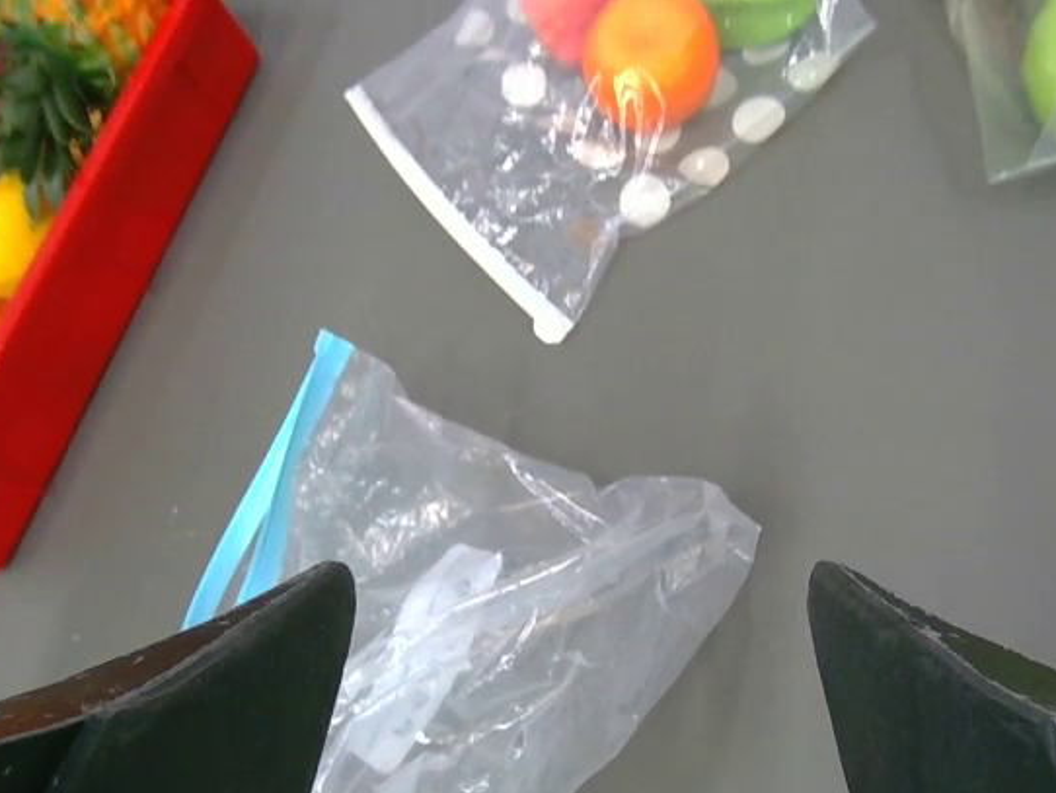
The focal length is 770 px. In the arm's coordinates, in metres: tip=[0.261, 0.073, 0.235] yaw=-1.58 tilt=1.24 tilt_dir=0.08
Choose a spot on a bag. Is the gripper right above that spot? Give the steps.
Bag: at (552, 125)
Where the gripper would land: (705, 682)
Gap right in the picture ≈ -0.072 m
Gap up in the picture ≈ 0.319 m
Picture right, in the arm's axes = (cos(yaw), sin(yaw)) = (cos(-1.58), sin(-1.58)) = (-0.009, -1.000)
Picture up, in the arm's axes = (-sin(yaw), cos(yaw)) = (1.000, -0.009)
Move = gap right * picture right + gap up * picture up = -0.072 * (-0.009, -1.000) + 0.319 * (1.000, -0.009) = (0.320, 0.069) m
Goal = tip + move = (0.261, 0.073) + (0.320, 0.069) = (0.581, 0.142) m
Distance to move = sqrt(0.320^2 + 0.069^2) = 0.327 m
Lined up (within 0.02 m)? 0.327 >= 0.02, so no
